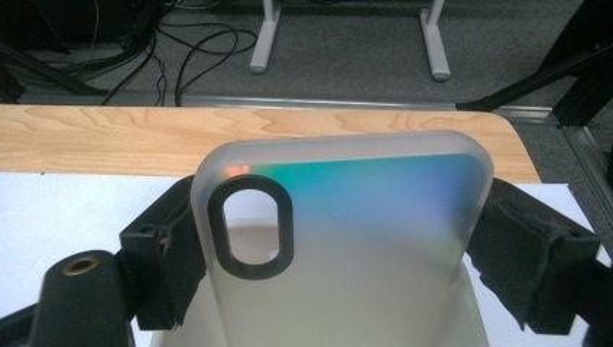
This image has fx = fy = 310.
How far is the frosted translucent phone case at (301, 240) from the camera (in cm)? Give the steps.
True span: about 6.7 cm
Edge pixels: (203, 242), (469, 238)
Span in pixels = sqrt((469 - 203)^2 + (242 - 238)^2) = 266 px
Distance from the camera = focal length * true span / span in pixels = 310 * 6.7 / 266 = 7.8 cm
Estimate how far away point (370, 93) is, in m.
1.234
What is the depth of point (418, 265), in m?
0.084
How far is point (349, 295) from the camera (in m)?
0.088
